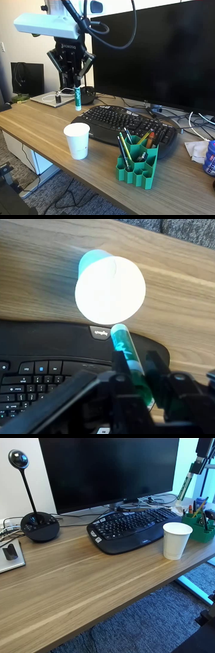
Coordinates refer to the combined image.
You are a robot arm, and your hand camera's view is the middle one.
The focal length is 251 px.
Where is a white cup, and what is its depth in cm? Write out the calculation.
Pixel: (110, 291)
Edges: (76, 283), (146, 293)
Size in pixels = sqrt((146 - 76)^2 + (293 - 283)^2) = 71 px
Physical size ≈ 8.8 cm
Distance = focal length * physical size / size in pixels = 251 * 8.8 / 71 = 31.1 cm
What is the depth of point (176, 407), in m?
0.11
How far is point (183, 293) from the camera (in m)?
0.44
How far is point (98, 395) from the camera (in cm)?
11.7
